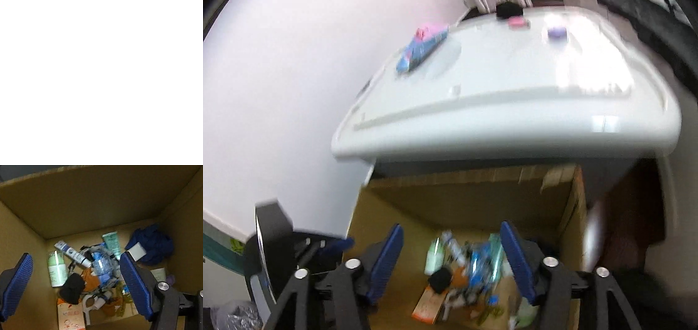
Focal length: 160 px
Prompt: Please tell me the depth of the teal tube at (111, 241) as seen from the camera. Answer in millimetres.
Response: Maybe 447mm.

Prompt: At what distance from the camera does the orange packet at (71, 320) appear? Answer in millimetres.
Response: I'd say 375mm.

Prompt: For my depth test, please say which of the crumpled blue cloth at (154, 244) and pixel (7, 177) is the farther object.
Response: Looks like the crumpled blue cloth at (154, 244).

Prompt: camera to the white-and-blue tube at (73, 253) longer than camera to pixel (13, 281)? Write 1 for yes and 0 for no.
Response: 1

